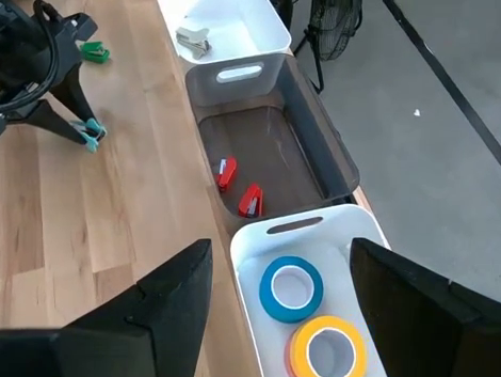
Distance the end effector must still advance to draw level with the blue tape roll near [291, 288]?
7.5 inches
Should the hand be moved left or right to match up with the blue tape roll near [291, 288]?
Right
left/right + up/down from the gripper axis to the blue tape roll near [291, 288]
1.1 inches right, then 6.1 inches down
